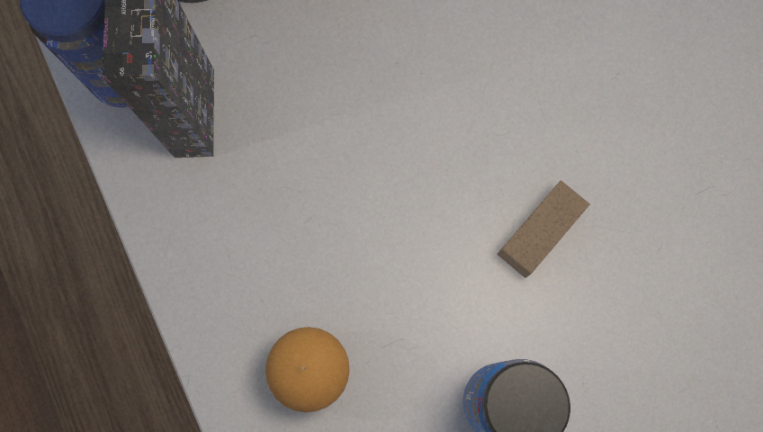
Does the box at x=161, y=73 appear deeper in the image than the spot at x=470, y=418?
No
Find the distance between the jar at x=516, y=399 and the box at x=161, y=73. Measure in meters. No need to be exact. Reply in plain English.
Straight line: 0.34 meters.
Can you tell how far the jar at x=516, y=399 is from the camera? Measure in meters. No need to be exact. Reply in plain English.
That's 0.54 meters.
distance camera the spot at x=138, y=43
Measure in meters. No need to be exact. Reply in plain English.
Approximately 0.53 meters.
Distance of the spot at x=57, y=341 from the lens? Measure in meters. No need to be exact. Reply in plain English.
1.32 meters.
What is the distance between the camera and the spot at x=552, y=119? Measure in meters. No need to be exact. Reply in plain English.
0.72 meters or so.
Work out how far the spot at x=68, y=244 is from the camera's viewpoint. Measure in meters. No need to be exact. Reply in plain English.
The camera is 1.35 meters from the spot at x=68, y=244.
